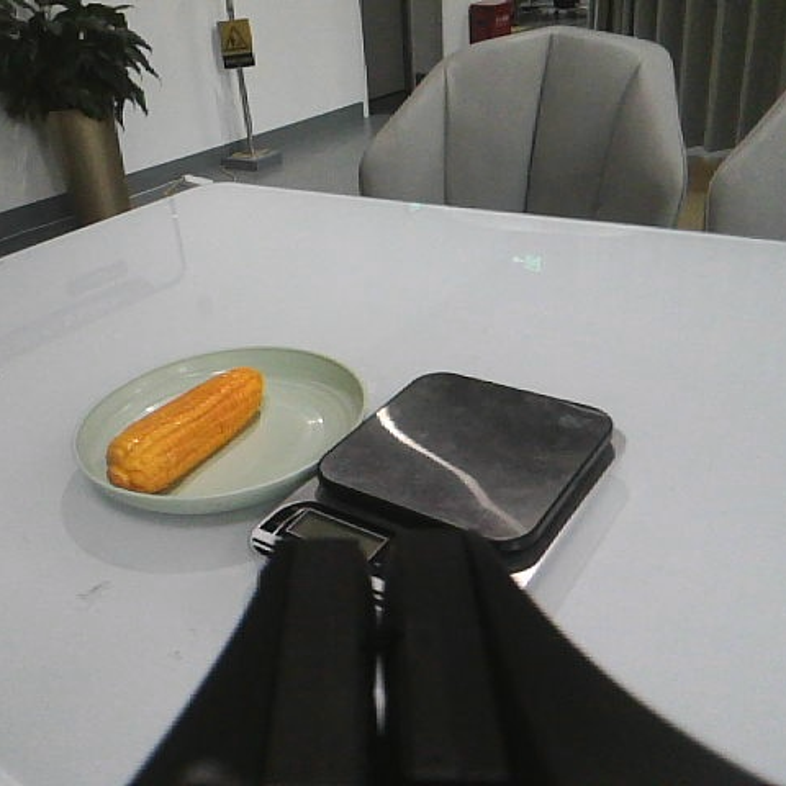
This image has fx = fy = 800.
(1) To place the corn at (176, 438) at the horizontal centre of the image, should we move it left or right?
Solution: right
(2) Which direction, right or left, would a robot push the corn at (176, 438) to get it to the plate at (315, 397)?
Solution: right
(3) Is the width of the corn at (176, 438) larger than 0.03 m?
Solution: yes
